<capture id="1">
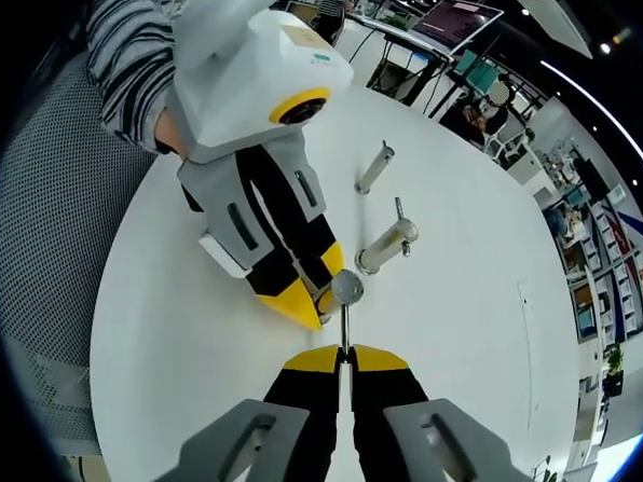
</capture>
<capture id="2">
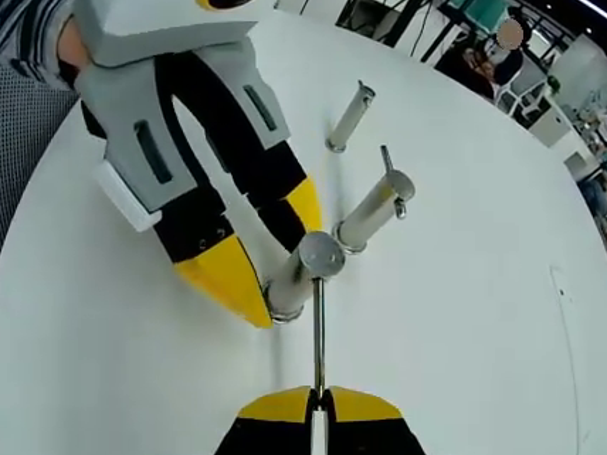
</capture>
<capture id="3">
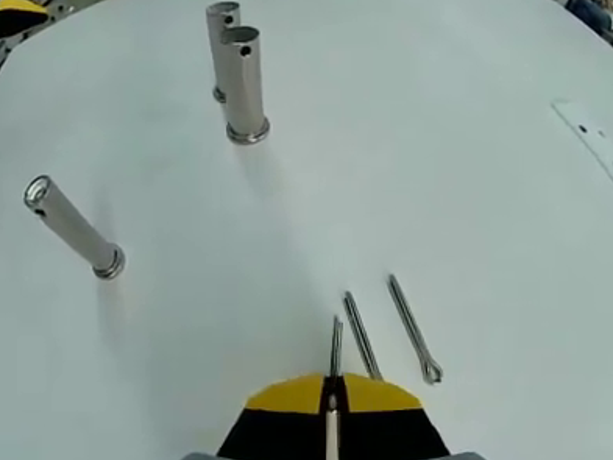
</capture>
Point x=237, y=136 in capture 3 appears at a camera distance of 18.3 cm.
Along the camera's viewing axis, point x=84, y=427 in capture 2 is 9.3 cm out.
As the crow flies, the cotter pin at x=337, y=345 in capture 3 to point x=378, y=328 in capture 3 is 1.9 cm.
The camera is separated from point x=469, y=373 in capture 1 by 18.6 cm.
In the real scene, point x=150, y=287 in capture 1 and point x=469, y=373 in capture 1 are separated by 32.5 cm, point to point.
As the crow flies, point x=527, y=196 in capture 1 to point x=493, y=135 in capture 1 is 159.0 cm.
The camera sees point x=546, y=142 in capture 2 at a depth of 229.4 cm.
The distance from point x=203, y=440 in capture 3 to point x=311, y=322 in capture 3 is 6.9 cm.
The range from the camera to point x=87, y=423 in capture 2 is 9.5 cm.
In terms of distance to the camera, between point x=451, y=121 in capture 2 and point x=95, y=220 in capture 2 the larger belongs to point x=451, y=121 in capture 2.
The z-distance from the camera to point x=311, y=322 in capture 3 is 13.6 cm.
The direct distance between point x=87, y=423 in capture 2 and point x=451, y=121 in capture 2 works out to 51.5 cm.
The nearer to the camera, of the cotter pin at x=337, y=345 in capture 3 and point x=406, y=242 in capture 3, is the cotter pin at x=337, y=345 in capture 3.
